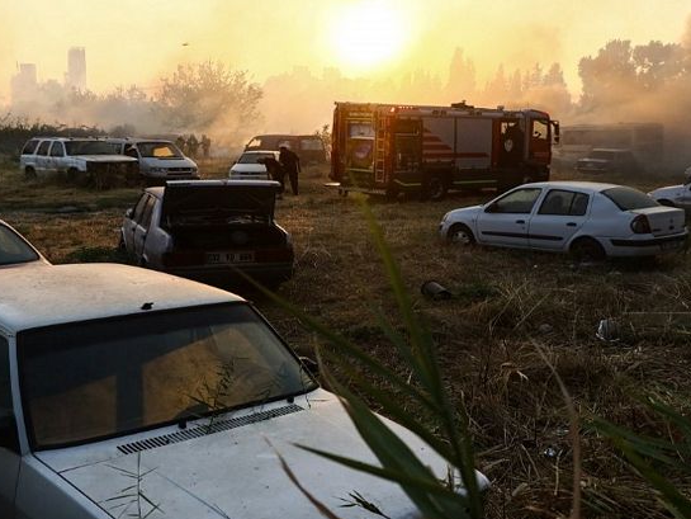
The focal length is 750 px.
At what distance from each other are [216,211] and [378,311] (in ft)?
26.3

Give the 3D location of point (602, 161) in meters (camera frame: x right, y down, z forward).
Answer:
(11.98, -4.56, 34.41)

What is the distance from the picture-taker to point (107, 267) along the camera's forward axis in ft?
15.3

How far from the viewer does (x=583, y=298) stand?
8.51 metres

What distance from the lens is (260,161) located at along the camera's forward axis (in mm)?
25460

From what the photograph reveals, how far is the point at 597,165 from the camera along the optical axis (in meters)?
34.2

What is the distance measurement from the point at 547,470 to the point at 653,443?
2.16 m

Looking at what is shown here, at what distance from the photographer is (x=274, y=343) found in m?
3.95

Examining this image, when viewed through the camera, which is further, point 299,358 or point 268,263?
point 268,263

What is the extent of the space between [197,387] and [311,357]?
3259mm

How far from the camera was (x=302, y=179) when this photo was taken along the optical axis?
29631 millimetres

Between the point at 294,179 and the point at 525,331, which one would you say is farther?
the point at 294,179

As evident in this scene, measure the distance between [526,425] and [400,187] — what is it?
661 inches

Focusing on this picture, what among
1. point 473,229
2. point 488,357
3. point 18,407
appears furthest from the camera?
point 473,229

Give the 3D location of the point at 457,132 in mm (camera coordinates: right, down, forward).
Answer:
(3258, -3697, 21874)

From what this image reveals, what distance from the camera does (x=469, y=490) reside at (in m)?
1.13

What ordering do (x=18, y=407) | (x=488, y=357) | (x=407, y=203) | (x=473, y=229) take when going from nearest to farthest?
(x=18, y=407) < (x=488, y=357) < (x=473, y=229) < (x=407, y=203)

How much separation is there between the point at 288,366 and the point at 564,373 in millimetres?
2667

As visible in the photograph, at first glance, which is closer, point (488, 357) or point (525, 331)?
point (488, 357)

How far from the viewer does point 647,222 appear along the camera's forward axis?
35.0 ft

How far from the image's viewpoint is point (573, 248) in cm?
1127

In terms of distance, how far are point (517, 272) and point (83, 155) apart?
18767 millimetres

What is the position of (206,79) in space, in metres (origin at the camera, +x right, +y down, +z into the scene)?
(-14.20, -18.44, 79.06)
